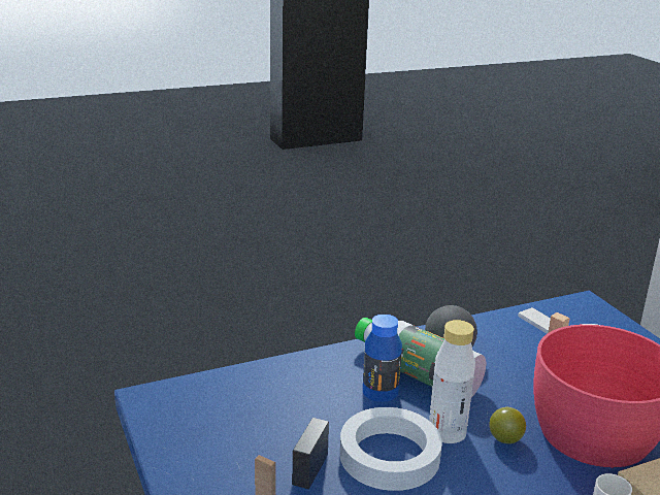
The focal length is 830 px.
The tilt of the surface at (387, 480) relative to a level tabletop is 90°.
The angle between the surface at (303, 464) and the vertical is 0°.
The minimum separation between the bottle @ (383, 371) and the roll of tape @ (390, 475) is 4.2 centimeters.
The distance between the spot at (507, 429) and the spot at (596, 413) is 9.8 centimeters.
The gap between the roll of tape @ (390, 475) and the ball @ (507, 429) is 6.1 centimeters.
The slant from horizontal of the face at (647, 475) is 0°.
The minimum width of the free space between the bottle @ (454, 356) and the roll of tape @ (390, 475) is 0.6 centimeters.
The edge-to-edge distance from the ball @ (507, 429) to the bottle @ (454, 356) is 2.3 centimeters.
